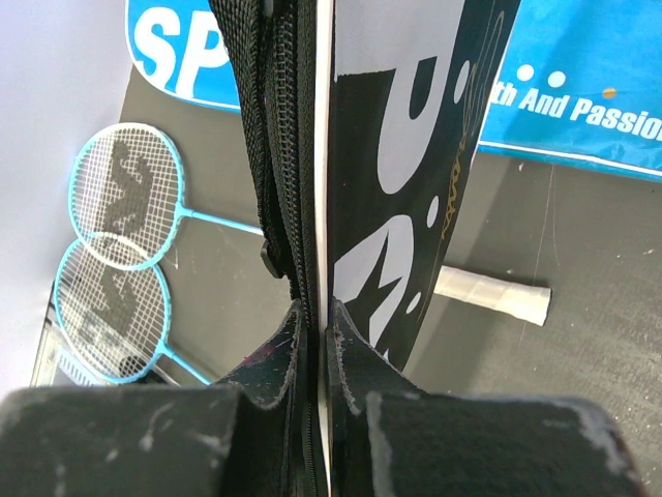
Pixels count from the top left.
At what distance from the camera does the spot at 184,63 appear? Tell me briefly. The camera is separated from the spot at 184,63 by 48.7cm.
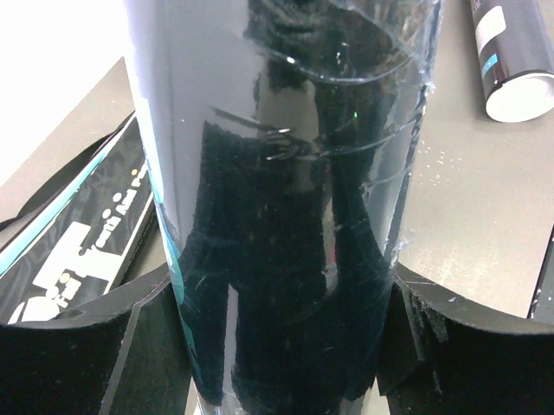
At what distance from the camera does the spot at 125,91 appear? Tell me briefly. The camera is separated from the spot at 125,91 by 57.4cm.
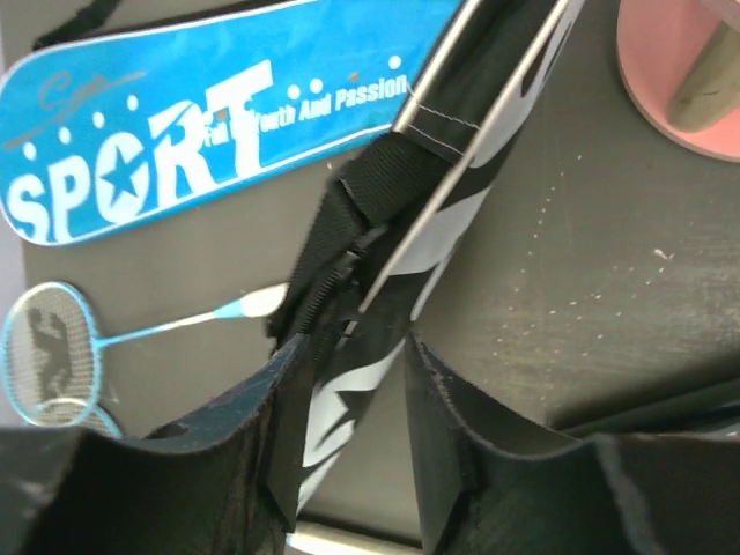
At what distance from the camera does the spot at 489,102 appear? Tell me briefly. The camera is separated from the spot at 489,102 by 13.4cm.
